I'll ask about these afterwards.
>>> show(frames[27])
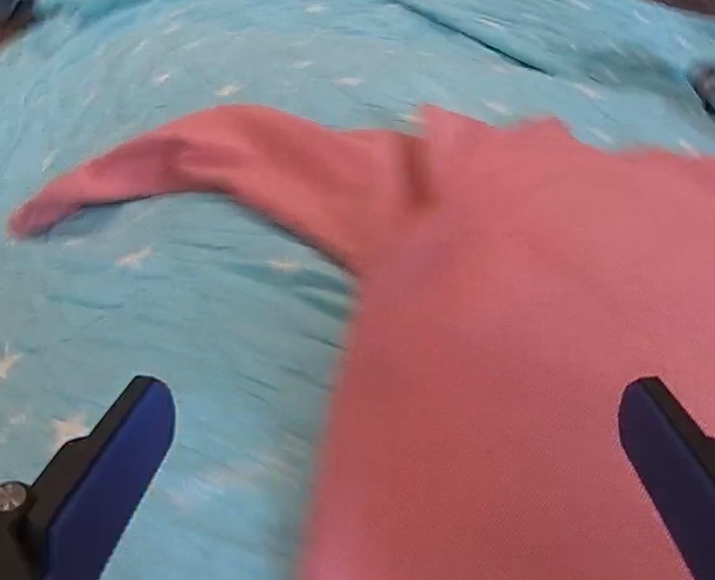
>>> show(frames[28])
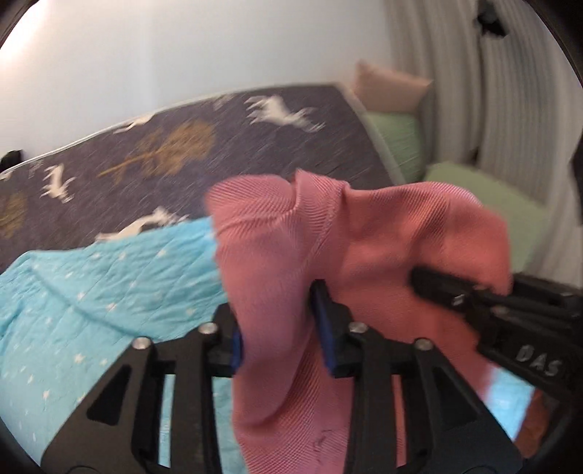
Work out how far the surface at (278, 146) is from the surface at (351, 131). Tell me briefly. I get 0.286 metres.
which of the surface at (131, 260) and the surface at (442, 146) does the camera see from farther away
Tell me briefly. The surface at (442, 146) is the more distant one.
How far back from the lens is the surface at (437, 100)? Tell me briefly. Maybe 0.739 metres.
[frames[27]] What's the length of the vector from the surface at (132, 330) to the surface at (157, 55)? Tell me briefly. 0.467 metres or so.
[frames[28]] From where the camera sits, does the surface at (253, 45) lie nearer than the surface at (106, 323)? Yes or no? No.
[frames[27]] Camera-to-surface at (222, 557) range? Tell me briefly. I'd say 0.165 metres.
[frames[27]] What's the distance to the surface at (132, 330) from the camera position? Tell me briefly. The surface at (132, 330) sits about 0.248 metres away.
